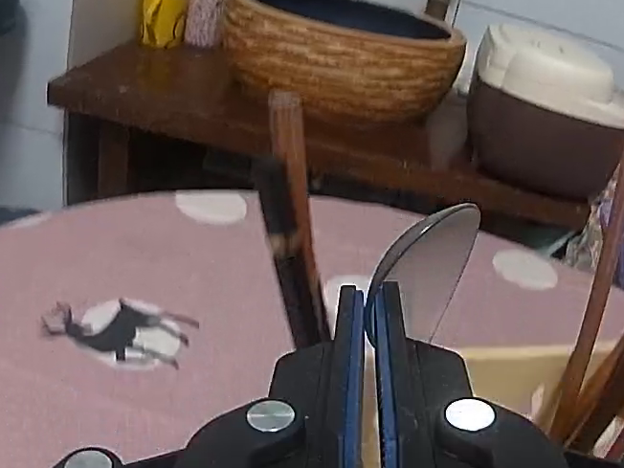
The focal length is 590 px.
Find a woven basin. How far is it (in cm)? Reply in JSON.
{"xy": [354, 59], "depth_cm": 76.3}
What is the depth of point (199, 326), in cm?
39.5
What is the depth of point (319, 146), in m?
0.76
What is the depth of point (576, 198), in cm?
78.9
